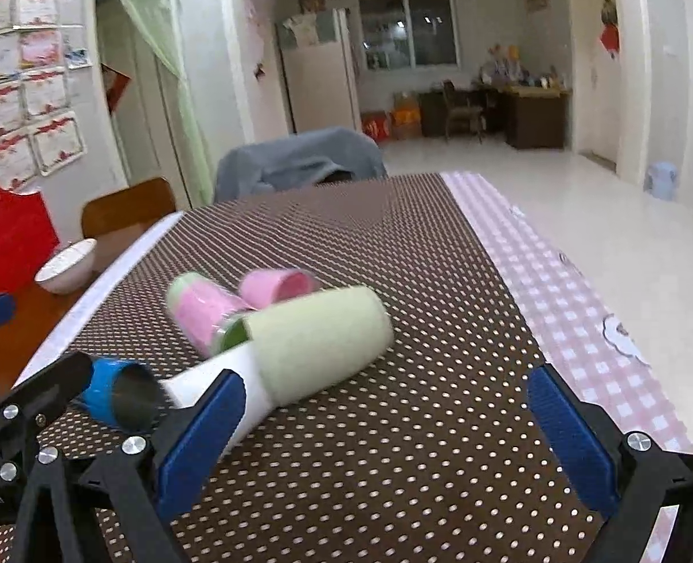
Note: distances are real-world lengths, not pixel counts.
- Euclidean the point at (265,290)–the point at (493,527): 0.3 meters
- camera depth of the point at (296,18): 3.0 meters
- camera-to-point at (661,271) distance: 1.3 meters
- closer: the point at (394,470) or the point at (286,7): The point at (394,470)
